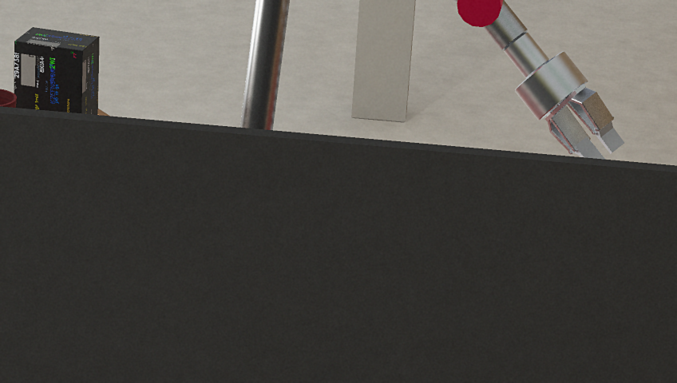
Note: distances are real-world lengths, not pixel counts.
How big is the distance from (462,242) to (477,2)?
591mm

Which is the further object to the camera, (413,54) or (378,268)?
(413,54)

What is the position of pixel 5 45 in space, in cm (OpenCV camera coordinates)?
(-96.4, -42.5, 626.7)

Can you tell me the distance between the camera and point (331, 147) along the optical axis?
2.29m

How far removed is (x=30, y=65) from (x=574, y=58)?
3733mm

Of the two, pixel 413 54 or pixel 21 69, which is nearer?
pixel 21 69

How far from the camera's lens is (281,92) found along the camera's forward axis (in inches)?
237.69

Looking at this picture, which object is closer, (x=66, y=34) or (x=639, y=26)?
(x=66, y=34)

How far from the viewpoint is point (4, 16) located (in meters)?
6.51

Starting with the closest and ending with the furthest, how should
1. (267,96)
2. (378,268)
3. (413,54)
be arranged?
(378,268)
(267,96)
(413,54)

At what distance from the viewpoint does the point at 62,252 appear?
2.36 meters

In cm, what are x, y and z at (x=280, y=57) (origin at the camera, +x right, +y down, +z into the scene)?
(-7.7, -17.8, 285.8)

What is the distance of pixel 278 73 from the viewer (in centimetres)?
286.6

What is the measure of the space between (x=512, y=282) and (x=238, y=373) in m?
0.32

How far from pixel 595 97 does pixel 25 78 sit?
0.77 m

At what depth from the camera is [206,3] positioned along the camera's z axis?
265.97 inches

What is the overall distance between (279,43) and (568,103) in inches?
15.23

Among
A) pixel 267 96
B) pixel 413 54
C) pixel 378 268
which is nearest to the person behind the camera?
pixel 378 268

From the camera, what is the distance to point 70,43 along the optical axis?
292.6 centimetres

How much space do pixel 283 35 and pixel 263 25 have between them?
32 mm

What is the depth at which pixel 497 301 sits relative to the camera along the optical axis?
234.3 cm

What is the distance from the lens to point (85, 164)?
2.32m

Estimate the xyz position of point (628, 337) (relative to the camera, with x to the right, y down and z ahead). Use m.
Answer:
(0.315, 0.159, 2.347)
